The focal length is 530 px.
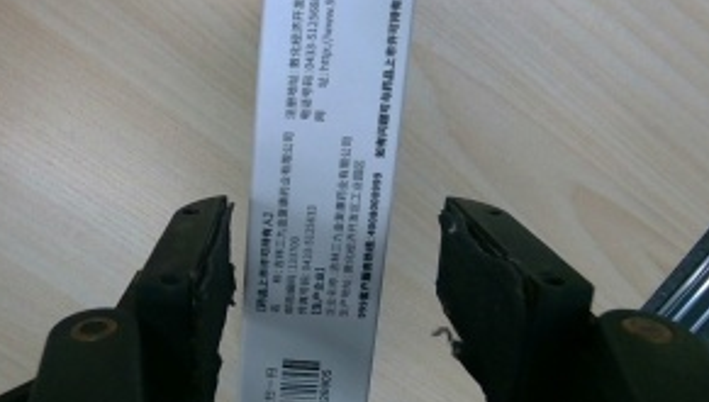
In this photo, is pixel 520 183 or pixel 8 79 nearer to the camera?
pixel 8 79

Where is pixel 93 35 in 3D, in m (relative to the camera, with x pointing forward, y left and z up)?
(0.174, 0.090, 0.058)

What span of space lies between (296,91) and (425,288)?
0.482 feet

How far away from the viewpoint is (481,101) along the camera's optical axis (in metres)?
0.20

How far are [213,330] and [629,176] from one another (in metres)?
0.19

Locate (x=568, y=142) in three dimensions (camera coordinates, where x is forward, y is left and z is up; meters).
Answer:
(0.213, -0.080, 0.022)

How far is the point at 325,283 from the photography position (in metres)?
0.11

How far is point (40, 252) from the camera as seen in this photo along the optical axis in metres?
0.18

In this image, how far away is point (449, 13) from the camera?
195mm

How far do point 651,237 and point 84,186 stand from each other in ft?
0.73

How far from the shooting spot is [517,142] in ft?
0.69

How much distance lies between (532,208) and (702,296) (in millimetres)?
1073

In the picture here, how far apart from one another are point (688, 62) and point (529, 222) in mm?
83

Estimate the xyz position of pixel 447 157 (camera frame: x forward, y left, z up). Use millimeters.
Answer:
(205, -34, 16)

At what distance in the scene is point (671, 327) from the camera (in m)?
0.07

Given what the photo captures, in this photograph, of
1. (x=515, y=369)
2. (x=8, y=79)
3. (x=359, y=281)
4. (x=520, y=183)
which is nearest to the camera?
(x=515, y=369)

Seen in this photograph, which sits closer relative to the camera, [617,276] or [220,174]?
[220,174]

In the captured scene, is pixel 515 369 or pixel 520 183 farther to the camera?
pixel 520 183

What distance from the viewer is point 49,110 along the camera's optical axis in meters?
0.18

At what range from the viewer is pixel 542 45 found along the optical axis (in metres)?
0.20

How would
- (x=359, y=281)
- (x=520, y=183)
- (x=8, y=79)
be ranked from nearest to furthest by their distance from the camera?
(x=359, y=281), (x=8, y=79), (x=520, y=183)

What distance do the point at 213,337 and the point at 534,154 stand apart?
0.16m

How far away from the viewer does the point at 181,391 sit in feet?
0.24
